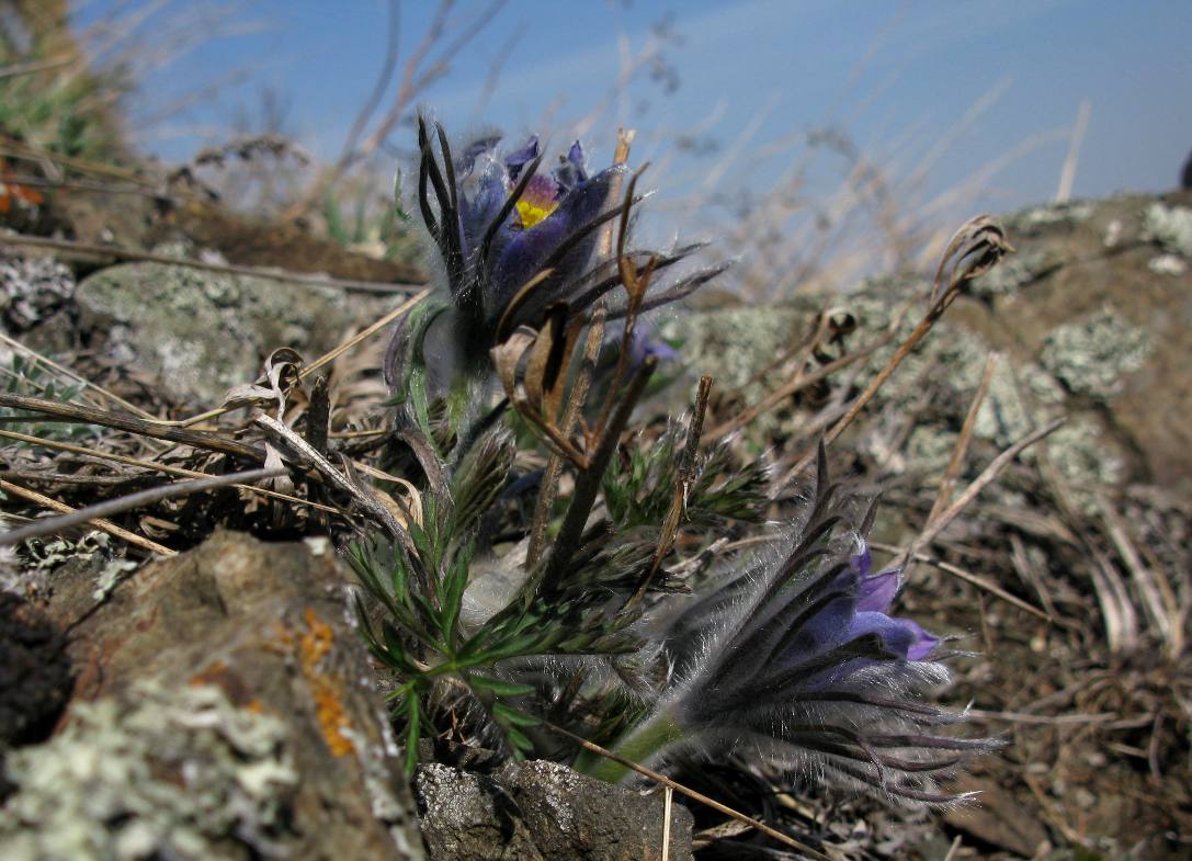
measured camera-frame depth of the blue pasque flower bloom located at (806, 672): 22 cm
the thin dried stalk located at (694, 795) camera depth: 23 cm
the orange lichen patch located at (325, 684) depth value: 18 cm
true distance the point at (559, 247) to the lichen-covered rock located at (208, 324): 15 cm
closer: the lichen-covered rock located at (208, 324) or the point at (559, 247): The point at (559, 247)
